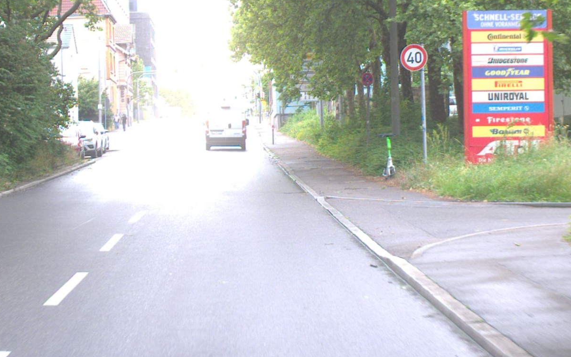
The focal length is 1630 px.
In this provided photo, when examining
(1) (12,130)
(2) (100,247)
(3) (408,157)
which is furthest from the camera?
(3) (408,157)

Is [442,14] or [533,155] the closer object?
[533,155]

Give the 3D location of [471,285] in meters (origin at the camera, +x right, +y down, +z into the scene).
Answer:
(1.68, 0.96, 14.72)

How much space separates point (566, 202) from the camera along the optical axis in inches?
1123

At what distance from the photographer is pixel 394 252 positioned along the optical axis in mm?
19309

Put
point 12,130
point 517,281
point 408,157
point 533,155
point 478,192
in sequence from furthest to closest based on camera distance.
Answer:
point 408,157 > point 12,130 > point 533,155 > point 478,192 > point 517,281

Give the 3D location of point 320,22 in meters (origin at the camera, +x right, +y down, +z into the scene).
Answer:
(1.07, -4.78, 49.91)

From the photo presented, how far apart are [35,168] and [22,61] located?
3.13m

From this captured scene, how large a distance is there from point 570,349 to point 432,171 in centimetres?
2458

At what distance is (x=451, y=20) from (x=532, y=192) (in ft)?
34.6

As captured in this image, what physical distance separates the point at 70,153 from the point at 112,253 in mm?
30933

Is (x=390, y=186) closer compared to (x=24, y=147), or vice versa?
(x=390, y=186)

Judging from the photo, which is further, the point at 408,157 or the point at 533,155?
the point at 408,157

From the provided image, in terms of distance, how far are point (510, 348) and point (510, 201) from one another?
18.7 m

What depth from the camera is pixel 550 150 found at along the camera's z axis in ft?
110

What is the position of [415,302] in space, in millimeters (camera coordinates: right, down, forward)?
(1148, 1083, 14385)

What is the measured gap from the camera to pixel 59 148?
1749 inches

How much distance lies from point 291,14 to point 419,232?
118ft

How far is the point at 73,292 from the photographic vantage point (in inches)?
586

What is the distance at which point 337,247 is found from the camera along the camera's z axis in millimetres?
20567

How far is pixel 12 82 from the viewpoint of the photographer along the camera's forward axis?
126 feet

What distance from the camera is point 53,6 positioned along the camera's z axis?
49.2 m

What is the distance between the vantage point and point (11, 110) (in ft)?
125
